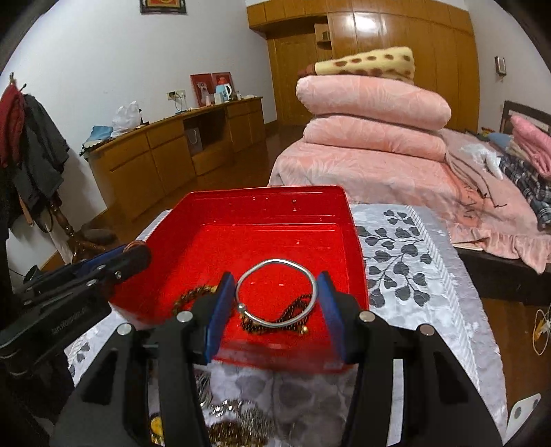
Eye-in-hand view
**How far off is the surface at (x=192, y=111) from the surface at (x=112, y=259)?
(1) 189.3 cm
(2) 115.4 cm**
1

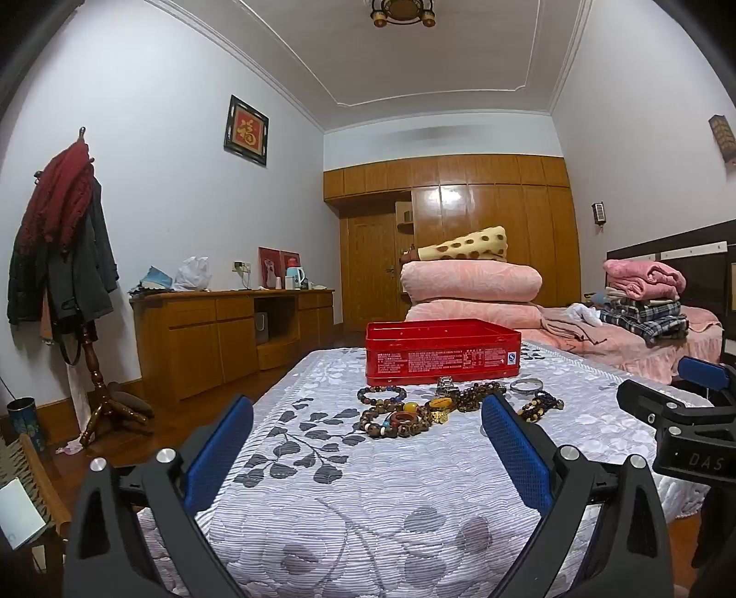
**How far off is the surface at (x=286, y=112) from the surface at (x=555, y=320)?
(1) 367.4 cm
(2) 716.9 cm**
1

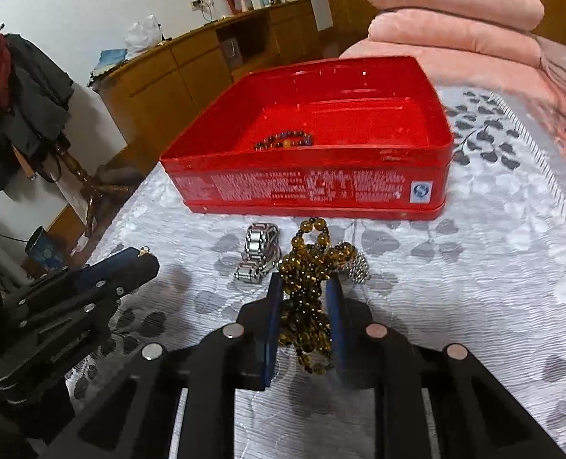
**How far off is the surface at (x=203, y=258) from the surface at (x=264, y=181)?
(1) 4.9 cm
(2) 8.4 cm**
2

